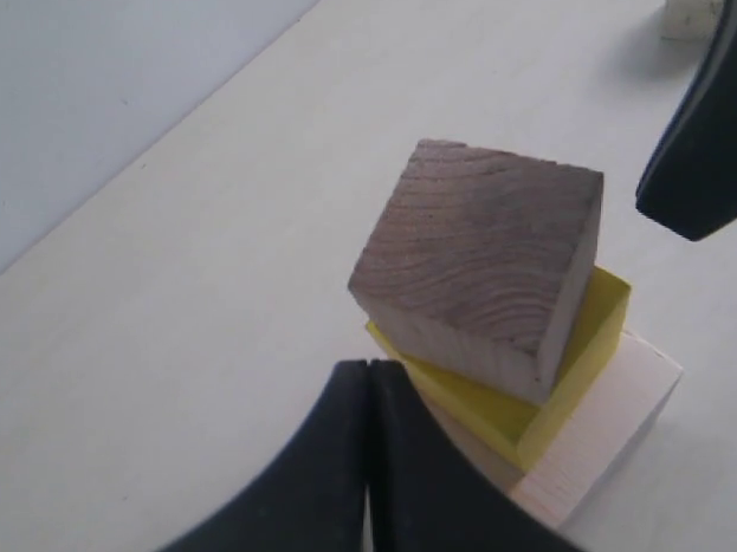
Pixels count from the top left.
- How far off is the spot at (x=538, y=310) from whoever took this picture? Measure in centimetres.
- Estimated at 13.1 cm.
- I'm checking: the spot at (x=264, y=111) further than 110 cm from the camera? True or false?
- false
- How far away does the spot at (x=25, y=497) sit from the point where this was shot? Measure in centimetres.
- Depth: 36.7 cm.
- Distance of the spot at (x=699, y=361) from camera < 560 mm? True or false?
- true
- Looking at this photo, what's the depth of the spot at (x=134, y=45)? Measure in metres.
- Approximately 0.424 m.
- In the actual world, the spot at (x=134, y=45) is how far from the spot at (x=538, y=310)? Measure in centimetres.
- Approximately 40.2 cm.
